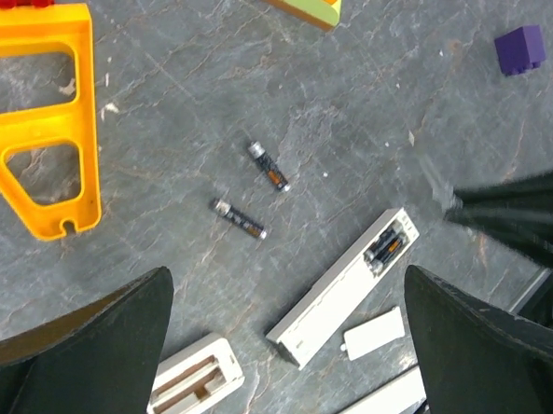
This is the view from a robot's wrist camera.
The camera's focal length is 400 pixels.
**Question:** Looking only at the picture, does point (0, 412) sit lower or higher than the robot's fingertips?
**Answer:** In the picture, point (0, 412) appears lower than the robot's fingertips.

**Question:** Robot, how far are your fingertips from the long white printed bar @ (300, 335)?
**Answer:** Estimated at 14.1 centimetres.

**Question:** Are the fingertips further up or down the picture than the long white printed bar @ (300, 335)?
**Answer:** The fingertips are further up in the picture.

